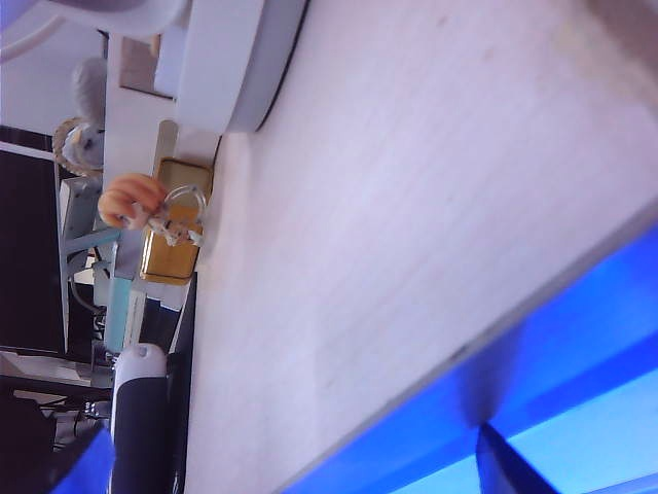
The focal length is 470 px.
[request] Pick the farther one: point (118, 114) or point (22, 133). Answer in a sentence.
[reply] Looking at point (118, 114) and point (22, 133), the one further back is point (22, 133).
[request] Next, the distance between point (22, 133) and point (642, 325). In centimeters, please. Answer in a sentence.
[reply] The real-world distance between point (22, 133) and point (642, 325) is approximately 88.6cm.
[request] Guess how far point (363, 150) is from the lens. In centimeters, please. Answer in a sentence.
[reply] The distance from the camera to point (363, 150) comes out to 12.5cm.
